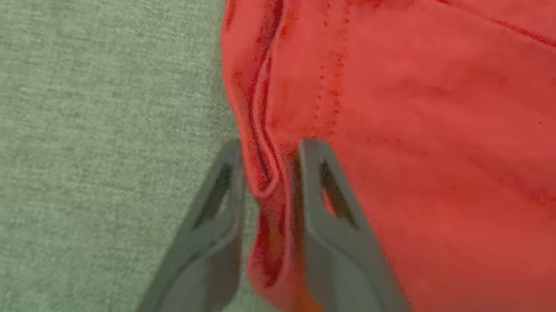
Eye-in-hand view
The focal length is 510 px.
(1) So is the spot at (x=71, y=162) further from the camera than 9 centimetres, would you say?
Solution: Yes.
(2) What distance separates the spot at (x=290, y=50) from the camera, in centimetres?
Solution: 12.9 centimetres.
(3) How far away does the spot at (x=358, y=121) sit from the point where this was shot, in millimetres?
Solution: 124 millimetres.
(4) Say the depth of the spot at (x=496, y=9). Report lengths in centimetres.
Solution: 14.0 centimetres.
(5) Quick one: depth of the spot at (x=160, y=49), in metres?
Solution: 0.128 metres.
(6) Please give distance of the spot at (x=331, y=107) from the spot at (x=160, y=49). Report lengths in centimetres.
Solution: 4.6 centimetres.
